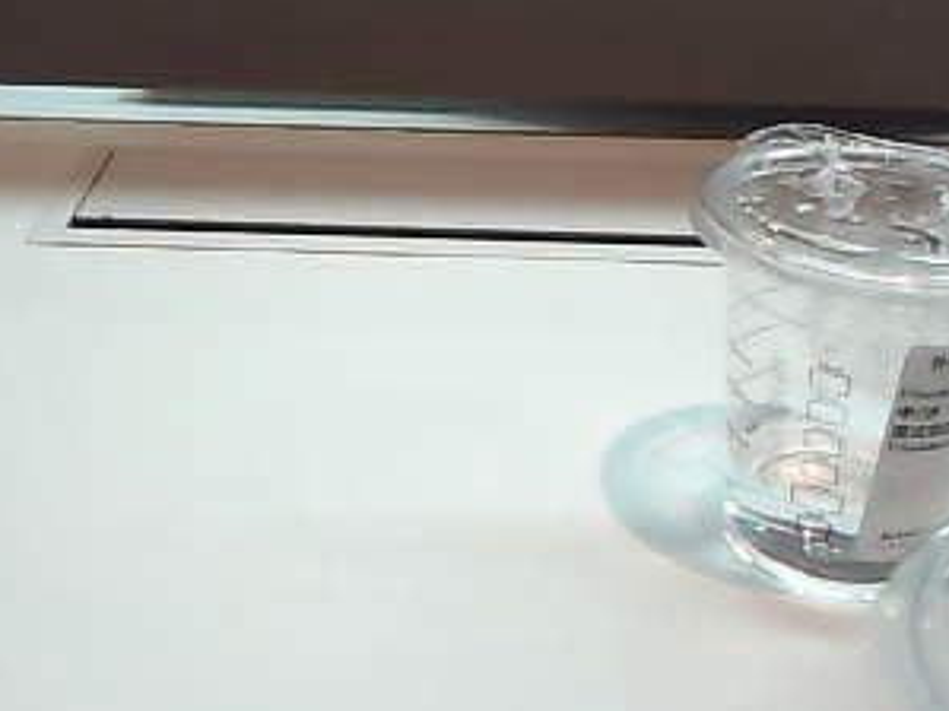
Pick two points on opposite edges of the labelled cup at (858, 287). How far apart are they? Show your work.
Real span ≈ 12.7 cm
Opposite edges: (730, 543), (929, 146)
Span in pixels = √((929 − 730)² + (543 − 146)²) = 444 px
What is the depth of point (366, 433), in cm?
48.1
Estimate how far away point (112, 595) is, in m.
0.400
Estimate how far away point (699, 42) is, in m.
0.707
